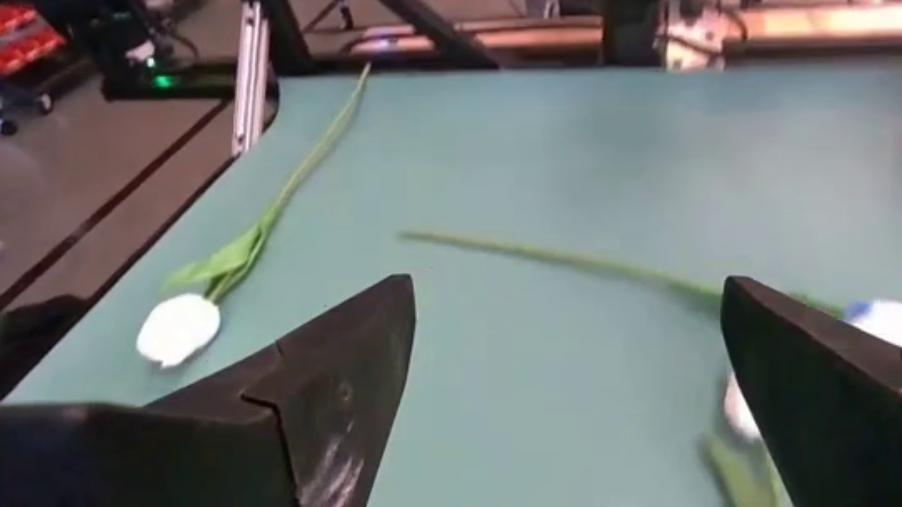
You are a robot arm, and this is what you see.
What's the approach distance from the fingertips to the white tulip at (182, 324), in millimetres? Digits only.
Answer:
193
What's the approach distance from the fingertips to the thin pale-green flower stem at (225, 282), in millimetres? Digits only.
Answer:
241
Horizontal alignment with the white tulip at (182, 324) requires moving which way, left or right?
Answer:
left
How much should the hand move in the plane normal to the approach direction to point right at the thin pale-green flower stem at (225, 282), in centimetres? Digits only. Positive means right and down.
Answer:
[-21.9, 12.5]
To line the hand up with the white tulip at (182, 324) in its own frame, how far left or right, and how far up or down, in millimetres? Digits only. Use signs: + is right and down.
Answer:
[-223, 129]
